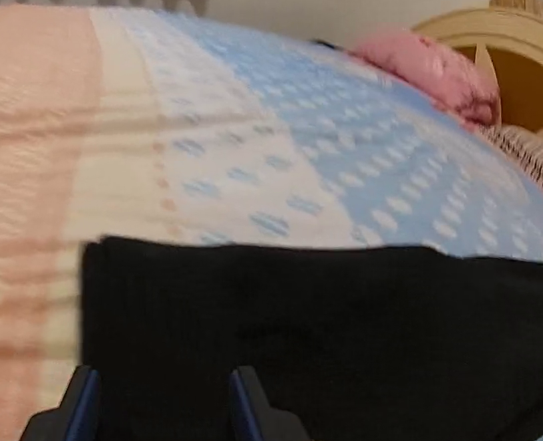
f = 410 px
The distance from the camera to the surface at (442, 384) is 19.8 centimeters.
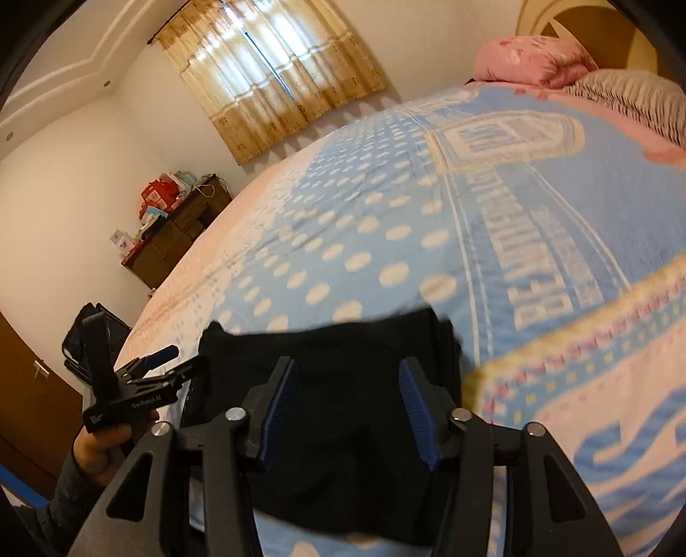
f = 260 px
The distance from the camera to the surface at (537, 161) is 25.1 centimeters.
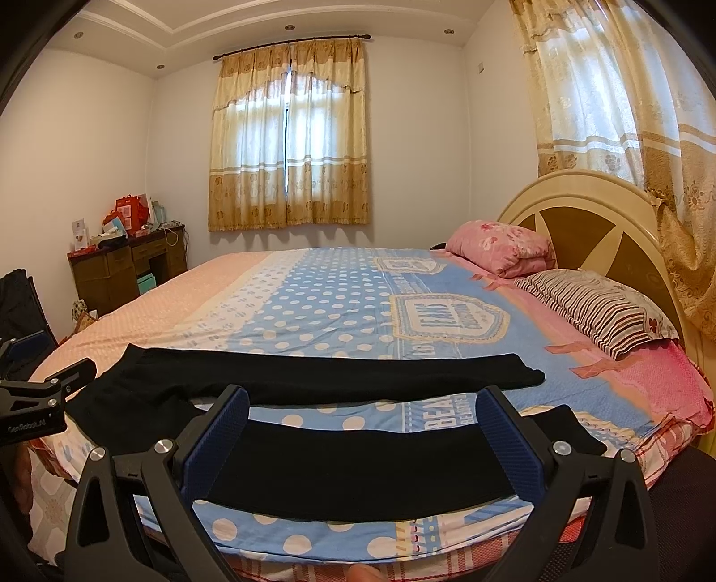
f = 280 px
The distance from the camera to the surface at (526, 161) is 131.1 centimeters.
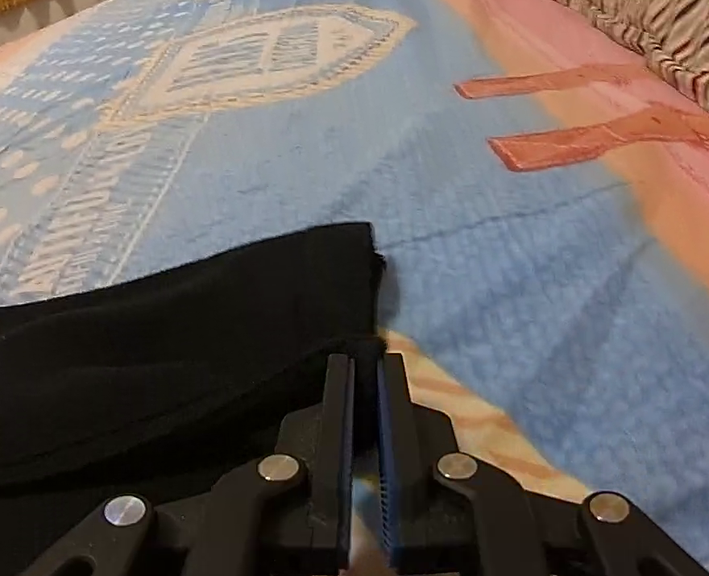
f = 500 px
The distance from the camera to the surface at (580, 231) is 17.8 centimeters.
